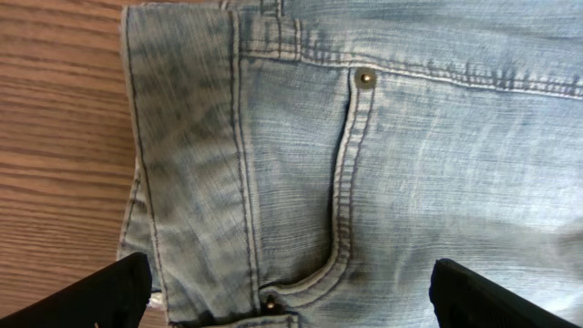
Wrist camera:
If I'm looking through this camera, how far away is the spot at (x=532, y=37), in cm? 15.0 centimetres
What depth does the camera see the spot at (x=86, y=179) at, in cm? 16.6 centimetres
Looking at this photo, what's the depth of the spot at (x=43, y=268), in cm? 17.8 centimetres
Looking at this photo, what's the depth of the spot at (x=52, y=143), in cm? 16.0 centimetres
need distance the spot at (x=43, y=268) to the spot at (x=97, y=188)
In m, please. 0.065 metres
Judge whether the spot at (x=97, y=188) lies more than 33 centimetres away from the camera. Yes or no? no
